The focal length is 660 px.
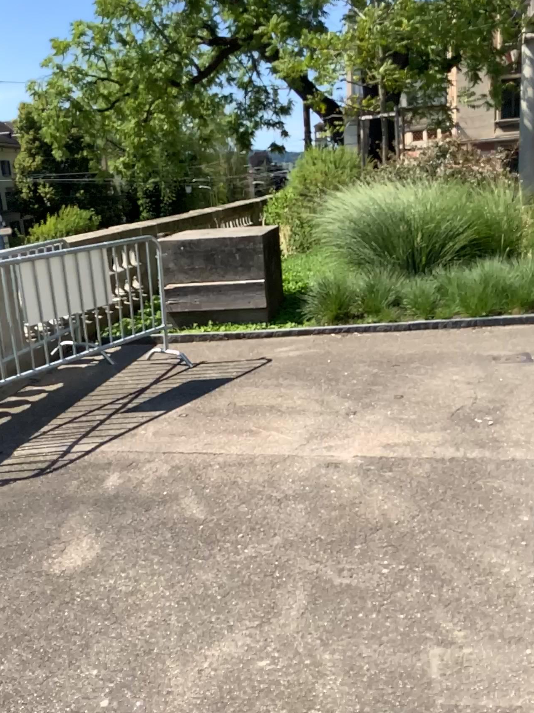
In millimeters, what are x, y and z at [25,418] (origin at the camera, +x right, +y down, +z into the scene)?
(-1683, 435, 4614)

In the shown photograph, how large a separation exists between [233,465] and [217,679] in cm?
158

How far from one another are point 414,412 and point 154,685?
2384mm

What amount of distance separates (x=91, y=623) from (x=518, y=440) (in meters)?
2.29

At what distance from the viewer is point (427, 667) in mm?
1963

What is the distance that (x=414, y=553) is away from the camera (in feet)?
8.35

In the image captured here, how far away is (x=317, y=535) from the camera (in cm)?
277

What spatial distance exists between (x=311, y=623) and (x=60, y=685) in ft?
2.68

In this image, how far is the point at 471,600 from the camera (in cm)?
223

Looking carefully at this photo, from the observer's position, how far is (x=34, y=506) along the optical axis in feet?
10.8

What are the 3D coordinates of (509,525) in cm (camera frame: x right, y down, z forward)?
(98, 69, 266)

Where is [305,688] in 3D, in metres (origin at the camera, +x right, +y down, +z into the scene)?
(0.11, 0.97, 1.93)

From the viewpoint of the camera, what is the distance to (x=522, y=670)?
6.24 ft

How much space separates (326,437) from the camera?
12.3 feet

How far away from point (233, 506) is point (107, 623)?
2.92 feet

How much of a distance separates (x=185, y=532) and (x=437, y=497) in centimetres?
114

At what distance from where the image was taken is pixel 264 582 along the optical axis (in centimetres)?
248

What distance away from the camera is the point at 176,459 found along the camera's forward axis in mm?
3691
